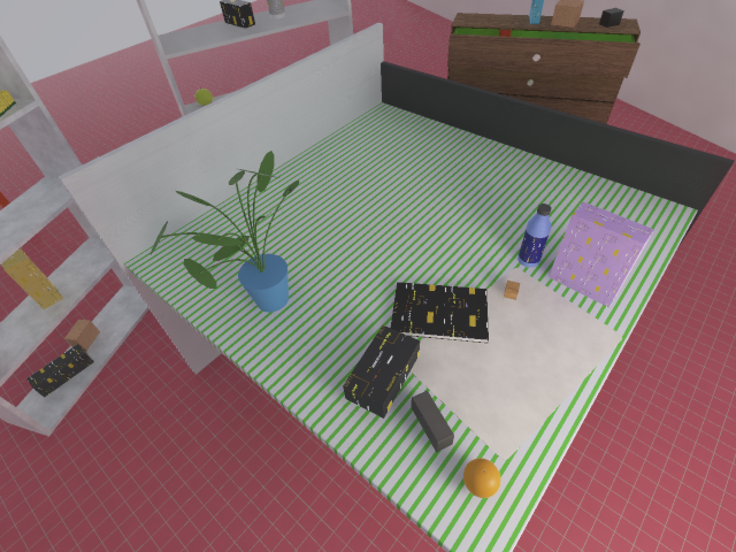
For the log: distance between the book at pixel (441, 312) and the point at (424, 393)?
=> 23.9 cm
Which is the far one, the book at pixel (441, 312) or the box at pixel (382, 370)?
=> the book
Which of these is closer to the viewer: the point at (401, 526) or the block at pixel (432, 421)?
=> the block at pixel (432, 421)
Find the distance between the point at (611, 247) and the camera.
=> 94.7 cm
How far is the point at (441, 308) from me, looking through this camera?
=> 105.4 cm
